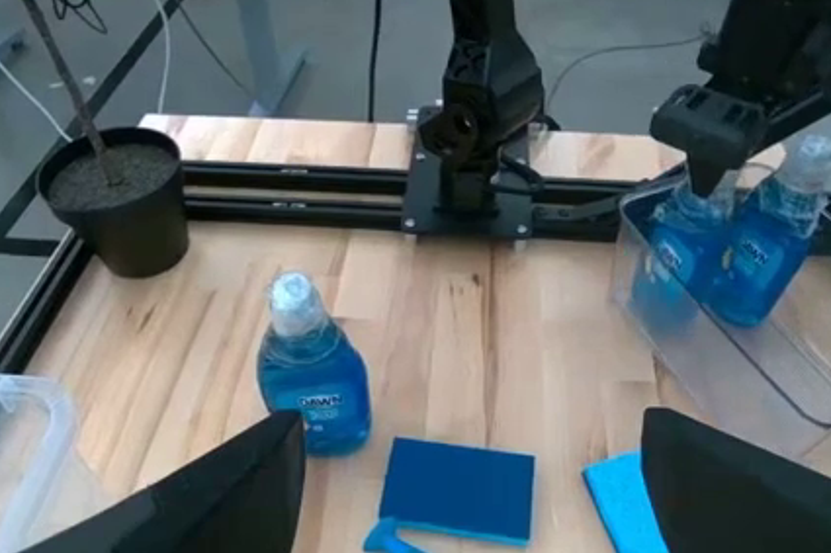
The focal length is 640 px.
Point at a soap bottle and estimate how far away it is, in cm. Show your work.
Pixel: (687, 225)
Endpoints: (648, 242), (720, 260)
Size in pixels = √((720 - 648)² + (260 - 242)²) = 74 px
True size ≈ 5.6 cm
Distance from the camera = focal length · true size / size in pixels = 640 · 5.6 / 74 = 48.4 cm
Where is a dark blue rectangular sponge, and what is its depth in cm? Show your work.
Pixel: (458, 491)
Endpoints: (385, 480), (531, 500)
Size in pixels = √((531 - 385)² + (500 - 480)²) = 147 px
True size ≈ 10.3 cm
Distance from the camera = focal length · true size / size in pixels = 640 · 10.3 / 147 = 44.8 cm
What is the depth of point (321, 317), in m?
0.377
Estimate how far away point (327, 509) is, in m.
0.451
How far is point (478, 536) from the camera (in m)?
0.429
